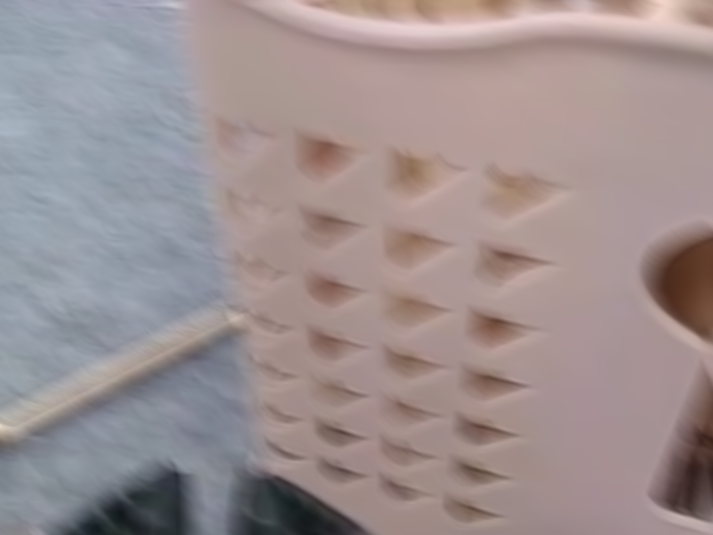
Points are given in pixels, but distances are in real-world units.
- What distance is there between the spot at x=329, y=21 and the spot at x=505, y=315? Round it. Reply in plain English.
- About 0.06 m, straight-line.
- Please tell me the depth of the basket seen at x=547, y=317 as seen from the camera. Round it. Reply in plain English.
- About 0.16 m from the camera.
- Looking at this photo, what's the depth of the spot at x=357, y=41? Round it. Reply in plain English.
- I'd estimate 0.14 m.
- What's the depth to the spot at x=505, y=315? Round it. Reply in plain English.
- Roughly 0.17 m from the viewpoint.
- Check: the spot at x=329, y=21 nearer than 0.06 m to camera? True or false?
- False
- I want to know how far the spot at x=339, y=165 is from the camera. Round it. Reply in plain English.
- Roughly 0.15 m.
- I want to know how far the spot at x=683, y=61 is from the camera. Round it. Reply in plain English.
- Somewhere near 0.12 m.
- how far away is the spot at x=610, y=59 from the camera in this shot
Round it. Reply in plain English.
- Around 0.12 m.
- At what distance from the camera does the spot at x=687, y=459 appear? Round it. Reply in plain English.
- It's about 0.19 m away.
